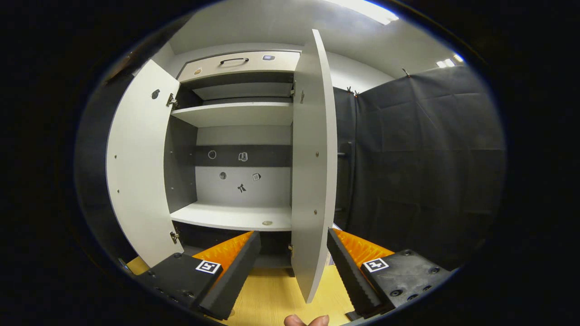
Can you measure pixel 231,255 to pixel 336,240 (cm)? Reply in plain English. -> It's about 9.1 cm.
Quick one: depth of pixel 286,170 (cm)? Reply in plain English. -> The camera is 74.1 cm from pixel 286,170.
Is pixel 336,240 further back in the scene than pixel 231,255? Return a boolean. -> True
